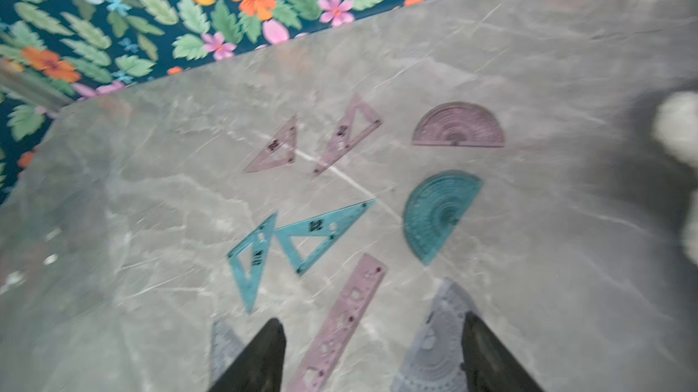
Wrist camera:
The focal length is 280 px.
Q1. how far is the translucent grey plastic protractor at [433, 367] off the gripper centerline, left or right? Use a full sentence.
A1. The side offset from the fingertips to the translucent grey plastic protractor at [433, 367] works out to 56 millimeters right.

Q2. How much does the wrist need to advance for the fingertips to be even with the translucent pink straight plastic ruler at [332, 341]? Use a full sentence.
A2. To be level with the translucent pink straight plastic ruler at [332, 341], the gripper must still advance 109 millimeters.

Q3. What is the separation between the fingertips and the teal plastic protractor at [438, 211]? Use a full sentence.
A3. From the fingertips, the distance to the teal plastic protractor at [438, 211] comes to 211 millimeters.

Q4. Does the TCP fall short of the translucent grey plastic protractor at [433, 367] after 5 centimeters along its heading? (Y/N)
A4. Y

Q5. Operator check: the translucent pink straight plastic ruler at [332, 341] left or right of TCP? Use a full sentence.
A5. To line up with the translucent pink straight plastic ruler at [332, 341], the gripper must shift left.

